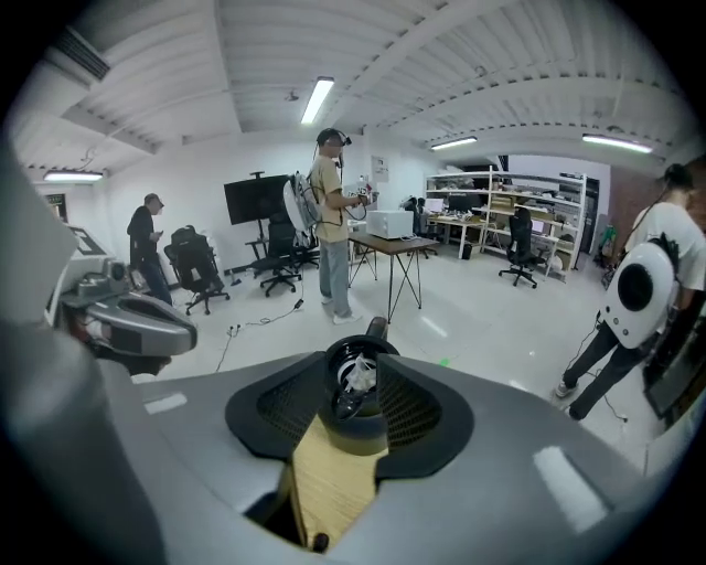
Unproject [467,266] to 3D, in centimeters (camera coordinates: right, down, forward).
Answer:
(203.3, -21.4, 264.1)

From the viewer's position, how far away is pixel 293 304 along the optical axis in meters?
1.972

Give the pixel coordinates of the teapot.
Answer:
(355, 414)

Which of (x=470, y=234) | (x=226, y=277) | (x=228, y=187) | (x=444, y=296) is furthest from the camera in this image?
(x=470, y=234)

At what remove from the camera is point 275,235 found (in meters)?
2.441

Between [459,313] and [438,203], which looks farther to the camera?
[438,203]

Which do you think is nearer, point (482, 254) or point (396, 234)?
point (396, 234)

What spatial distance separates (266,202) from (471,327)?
3.437 metres

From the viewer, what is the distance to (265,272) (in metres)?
2.984

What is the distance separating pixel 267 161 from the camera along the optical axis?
264.1 centimetres

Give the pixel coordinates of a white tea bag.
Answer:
(360, 376)

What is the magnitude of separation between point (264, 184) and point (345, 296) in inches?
98.31

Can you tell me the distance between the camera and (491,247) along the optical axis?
3006 millimetres

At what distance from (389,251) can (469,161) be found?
17.726 feet

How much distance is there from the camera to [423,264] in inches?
110.60

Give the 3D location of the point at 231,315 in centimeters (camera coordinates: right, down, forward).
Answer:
(-153.4, 45.9, 178.8)

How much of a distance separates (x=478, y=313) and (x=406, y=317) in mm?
812

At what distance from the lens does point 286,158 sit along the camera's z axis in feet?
9.046

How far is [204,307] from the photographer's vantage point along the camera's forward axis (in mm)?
1948
